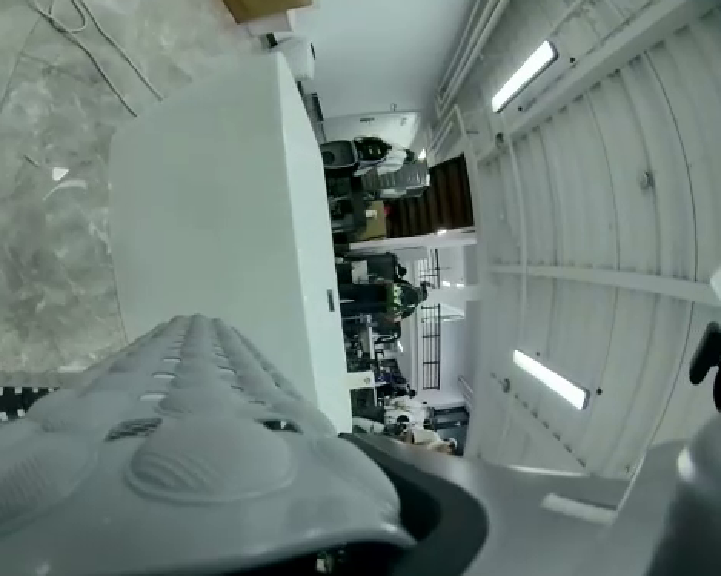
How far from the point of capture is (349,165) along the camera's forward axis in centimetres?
238.1

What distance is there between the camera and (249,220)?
44.5cm

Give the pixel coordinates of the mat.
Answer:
(142, 456)

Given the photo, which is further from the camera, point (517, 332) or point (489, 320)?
point (489, 320)

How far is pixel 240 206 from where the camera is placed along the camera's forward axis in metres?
0.443

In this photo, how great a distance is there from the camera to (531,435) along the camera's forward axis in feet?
7.358

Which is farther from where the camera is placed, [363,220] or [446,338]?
[446,338]

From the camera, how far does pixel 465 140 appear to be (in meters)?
3.340

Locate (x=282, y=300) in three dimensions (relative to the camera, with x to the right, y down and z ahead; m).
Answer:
(-0.160, 0.023, 0.456)

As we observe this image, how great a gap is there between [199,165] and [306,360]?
509 millimetres

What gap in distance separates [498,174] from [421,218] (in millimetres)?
1770

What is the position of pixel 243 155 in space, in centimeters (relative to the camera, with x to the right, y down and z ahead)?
(-24.0, -29.0, 43.6)

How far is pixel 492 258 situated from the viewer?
11.103 feet

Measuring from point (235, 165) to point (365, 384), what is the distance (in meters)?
1.107

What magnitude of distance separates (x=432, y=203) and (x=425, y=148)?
1.840 metres

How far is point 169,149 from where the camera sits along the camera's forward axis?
0.434 metres

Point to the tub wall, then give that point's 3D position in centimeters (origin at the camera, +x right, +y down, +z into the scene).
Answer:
(211, 226), at (-31.9, -14.3, 44.6)

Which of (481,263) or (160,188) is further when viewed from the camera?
(481,263)

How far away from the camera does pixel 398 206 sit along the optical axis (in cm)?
499.1
